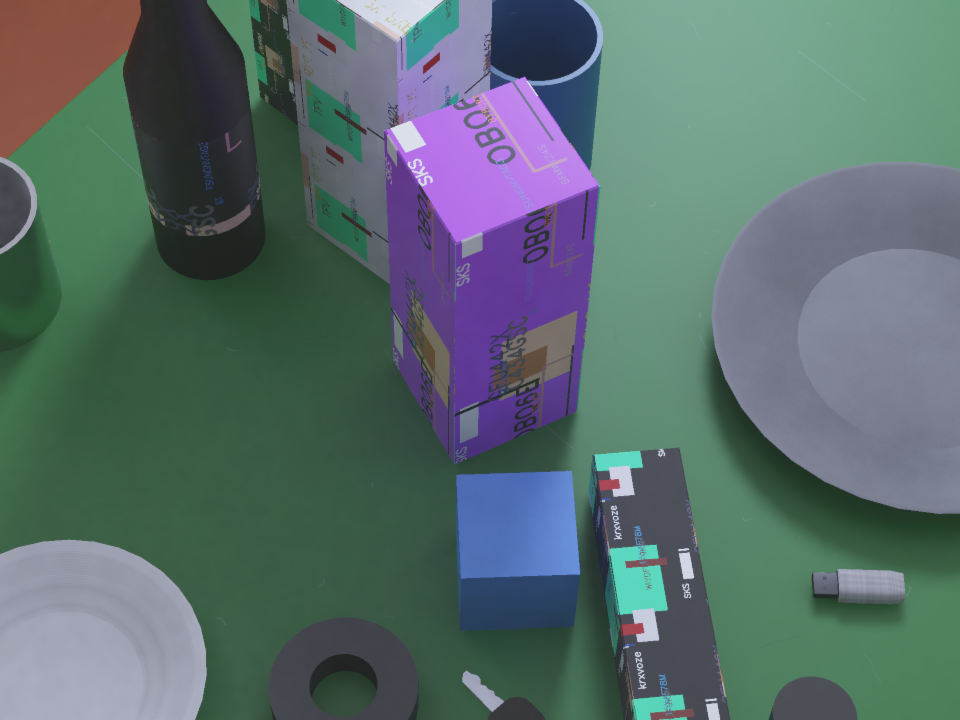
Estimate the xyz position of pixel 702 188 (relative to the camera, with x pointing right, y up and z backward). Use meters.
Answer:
(0.125, 0.096, -1.148)

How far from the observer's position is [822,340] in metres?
1.088

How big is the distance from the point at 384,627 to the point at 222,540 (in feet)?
0.310

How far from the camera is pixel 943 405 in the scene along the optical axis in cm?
106.7

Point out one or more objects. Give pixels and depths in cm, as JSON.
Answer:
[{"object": "block", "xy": [516, 550], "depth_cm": 95.9}, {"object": "USB stick", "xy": [860, 586], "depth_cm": 100.2}]

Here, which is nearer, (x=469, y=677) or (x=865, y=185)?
(x=469, y=677)

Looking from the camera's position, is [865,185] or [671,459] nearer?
[671,459]

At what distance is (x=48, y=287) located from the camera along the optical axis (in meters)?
1.074

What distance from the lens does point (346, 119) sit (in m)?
1.019

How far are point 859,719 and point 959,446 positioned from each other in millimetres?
163

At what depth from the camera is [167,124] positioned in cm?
100.1

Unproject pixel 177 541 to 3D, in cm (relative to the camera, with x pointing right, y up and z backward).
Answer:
(-15.1, -9.0, -102.2)

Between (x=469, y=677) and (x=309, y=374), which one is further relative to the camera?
(x=309, y=374)

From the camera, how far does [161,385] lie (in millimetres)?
1072

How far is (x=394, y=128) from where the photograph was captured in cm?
92.4

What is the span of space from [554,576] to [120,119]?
402 mm

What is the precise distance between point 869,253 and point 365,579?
0.335 m

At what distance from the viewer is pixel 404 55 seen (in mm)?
950
